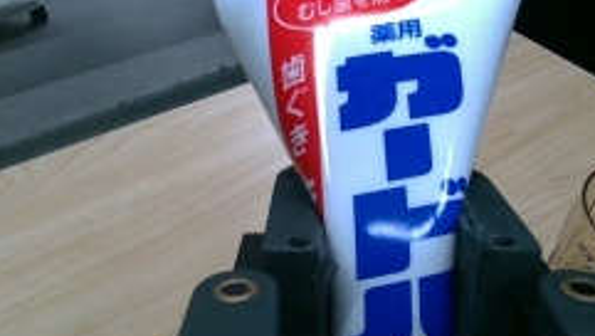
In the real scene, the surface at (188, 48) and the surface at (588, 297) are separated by 63 inches, point to point.
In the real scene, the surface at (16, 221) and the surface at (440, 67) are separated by 14 inches, point to point.
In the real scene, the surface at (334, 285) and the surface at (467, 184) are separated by 1 inch, point to point.
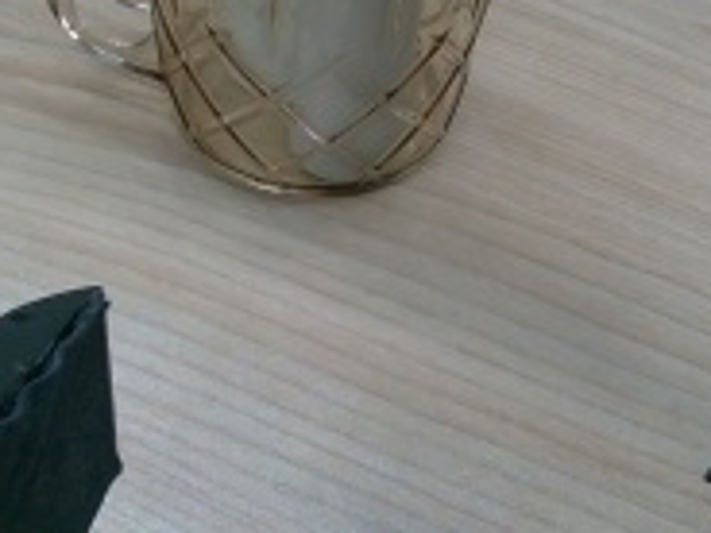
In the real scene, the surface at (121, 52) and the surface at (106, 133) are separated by 1 inch, point to point.
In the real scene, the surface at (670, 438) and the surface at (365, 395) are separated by 2 inches, point to point.
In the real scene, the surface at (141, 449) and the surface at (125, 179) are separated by 3 inches, point to point.
